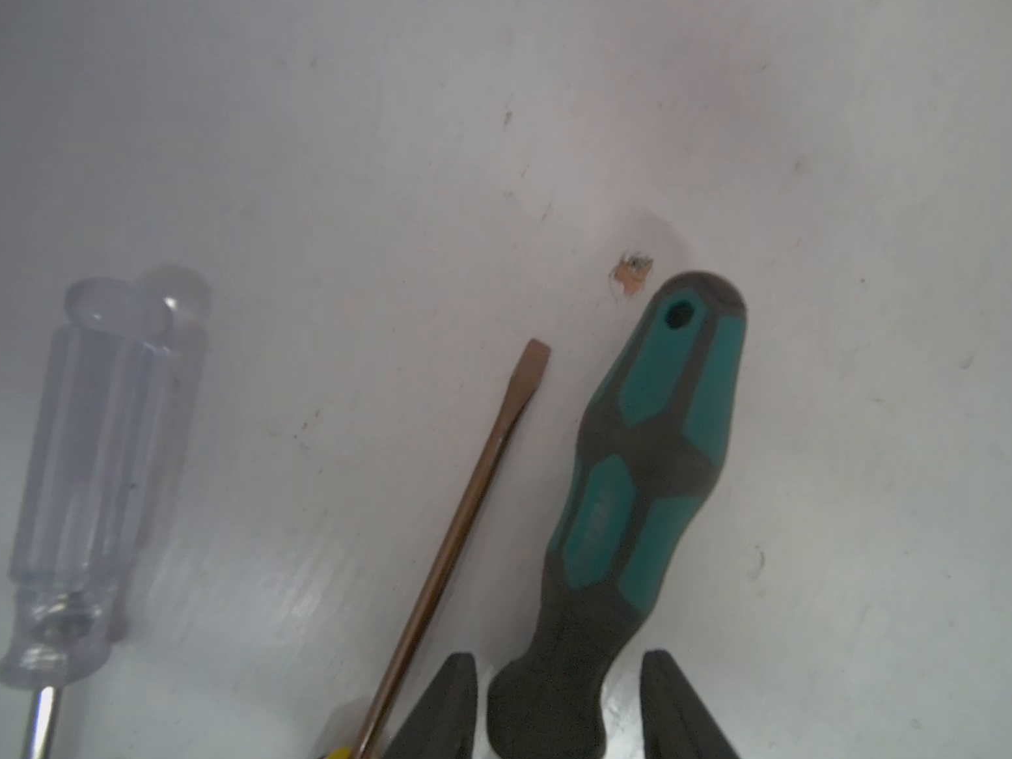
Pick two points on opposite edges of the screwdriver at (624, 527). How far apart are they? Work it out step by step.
True size ≈ 2.3 cm
Edges: (564, 507), (676, 545)
Apparent size = sqrt((676 - 564)^2 + (545 - 507)^2) = 118 px
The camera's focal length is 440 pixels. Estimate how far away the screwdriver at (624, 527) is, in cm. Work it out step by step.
Depth = focal length * true size / apparent size = 440 * 2.3 / 118 = 8.6 cm
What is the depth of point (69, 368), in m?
0.091
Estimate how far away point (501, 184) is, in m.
0.107
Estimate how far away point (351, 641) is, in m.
0.102
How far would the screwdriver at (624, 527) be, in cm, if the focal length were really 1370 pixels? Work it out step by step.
Depth = focal length * true size / apparent size = 1370 * 2.3 / 118 = 26.7 cm
